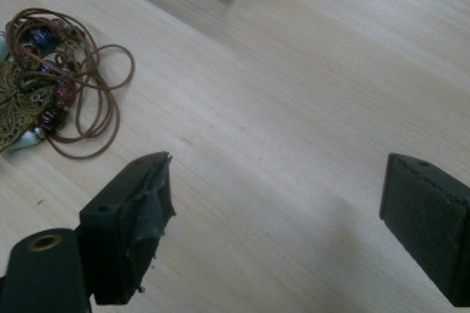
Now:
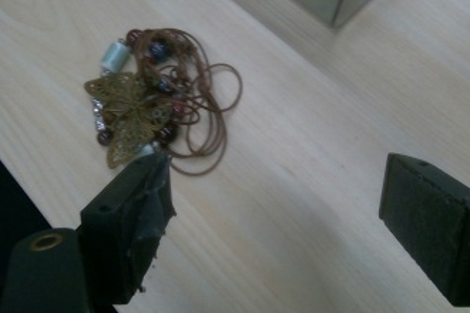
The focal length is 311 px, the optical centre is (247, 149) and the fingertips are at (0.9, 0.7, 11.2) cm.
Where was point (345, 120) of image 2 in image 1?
[242, 83]
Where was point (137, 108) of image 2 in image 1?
[14, 96]
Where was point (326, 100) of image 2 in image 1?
[222, 66]
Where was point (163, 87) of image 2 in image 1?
[44, 72]
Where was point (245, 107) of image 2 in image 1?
[138, 84]
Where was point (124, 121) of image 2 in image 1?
[0, 111]
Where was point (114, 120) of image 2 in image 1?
out of view
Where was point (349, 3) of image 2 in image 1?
out of view
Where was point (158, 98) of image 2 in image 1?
[38, 82]
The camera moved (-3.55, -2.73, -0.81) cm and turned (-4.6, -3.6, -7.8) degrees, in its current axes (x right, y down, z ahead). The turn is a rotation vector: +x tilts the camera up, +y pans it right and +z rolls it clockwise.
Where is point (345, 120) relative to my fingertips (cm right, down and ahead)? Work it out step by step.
Match in image 1: (242, 83)
Lens distortion: small
With the camera's turn undone = (242, 83) rotated by (4.6, 3.6, 7.8) degrees = (273, 58)
Parallax in x = 273 − 345 = -72 px
Pixels from centre = 273 − 247 = 26 px
Depth = (focal length × move right − pixels from centre × move ahead) ÷ parallax = (311 × (-3.55) − 26 × (-0.81)) ÷ (-72) = (-1104.05 − (-21.06)) ÷ (-72) = -1082.99 ÷ (-72) = 15.0 cm
Right of the camera = (x − centre x) × depth ÷ focal length = (345 − 247) × 15.0 ÷ 311 = 4.7 cm
Down from the camera = (y − centre y) × depth ÷ focal length = (120 − 149) × 15.0 ÷ 311 = -1.4 cm
Offset = (right, down, depth) − fingertips = (4.7, -1.4, 15.0) − (0.9, 0.7, 11.2) = (3.8, -2.1, 3.8) cm
Between the fingers? no
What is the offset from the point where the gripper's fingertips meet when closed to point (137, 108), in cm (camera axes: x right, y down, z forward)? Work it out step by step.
Match in image 1: (14, 96)
Lens distortion: small
With the camera's turn undone = (14, 96) rotated by (4.6, 3.6, 7.8) degrees = (49, 43)
Parallax in x = 49 − 137 = -88 px
Pixels from centre = 49 − 247 = -198 px
Depth = (focal length × move right − pixels from centre × move ahead) ÷ parallax = (311 × (-3.55) − (-198) × (-0.81)) ÷ (-88) = (-1104.05 − 160.38) ÷ (-88) = -1264.43 ÷ (-88) = 14.4 cm
Right of the camera = (x − centre x) × depth ÷ focal length = (137 − 247) × 14.4 ÷ 311 = -5.1 cm
Down from the camera = (y − centre y) × depth ÷ focal length = (108 − 149) × 14.4 ÷ 311 = -1.9 cm
Offset = (right, down, depth) − fingertips = (-5.1, -1.9, 14.4) − (0.9, 0.7, 11.2) = (-6.0, -2.6, 3.2) cm
Between the fingers? no
